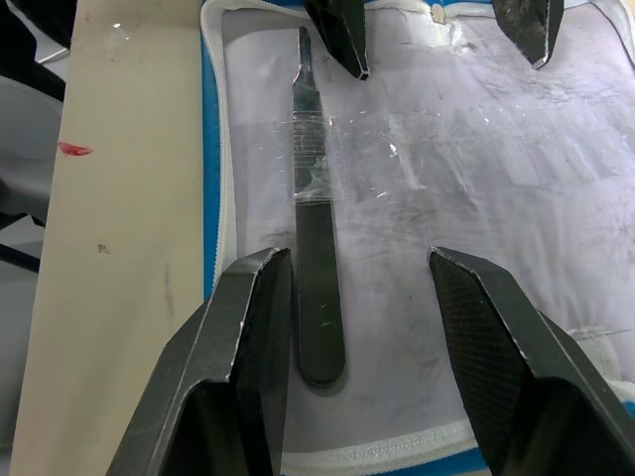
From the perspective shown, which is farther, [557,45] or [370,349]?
[557,45]

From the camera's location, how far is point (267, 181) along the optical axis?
109 millimetres

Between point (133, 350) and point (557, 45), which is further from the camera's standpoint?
point (557, 45)

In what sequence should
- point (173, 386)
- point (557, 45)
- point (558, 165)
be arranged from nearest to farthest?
point (173, 386) → point (558, 165) → point (557, 45)

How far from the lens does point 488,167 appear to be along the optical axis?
0.12 metres

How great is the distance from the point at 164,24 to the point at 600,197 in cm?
15.3

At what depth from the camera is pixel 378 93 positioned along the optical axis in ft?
0.42

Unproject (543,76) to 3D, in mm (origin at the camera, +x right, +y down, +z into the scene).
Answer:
(79, -55, 137)

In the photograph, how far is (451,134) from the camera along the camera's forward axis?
122mm

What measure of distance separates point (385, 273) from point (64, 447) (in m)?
0.08

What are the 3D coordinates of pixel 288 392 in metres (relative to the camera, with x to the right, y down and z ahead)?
(-0.007, 0.034, 0.083)

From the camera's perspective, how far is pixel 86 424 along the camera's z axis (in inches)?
3.20

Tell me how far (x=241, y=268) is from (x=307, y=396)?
1.26 inches

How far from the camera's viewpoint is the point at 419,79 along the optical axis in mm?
132

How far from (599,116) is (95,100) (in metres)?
0.16

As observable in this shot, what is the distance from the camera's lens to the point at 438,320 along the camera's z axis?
0.313ft

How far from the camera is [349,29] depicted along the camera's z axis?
0.389 ft

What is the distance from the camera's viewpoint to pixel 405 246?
104 mm

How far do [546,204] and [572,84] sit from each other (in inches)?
2.22

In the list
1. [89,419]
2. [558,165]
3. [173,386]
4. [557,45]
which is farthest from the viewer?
[557,45]

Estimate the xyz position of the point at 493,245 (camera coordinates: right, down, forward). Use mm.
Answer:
(48, 3, 107)

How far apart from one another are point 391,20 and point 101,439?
153mm

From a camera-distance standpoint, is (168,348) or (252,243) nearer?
(168,348)
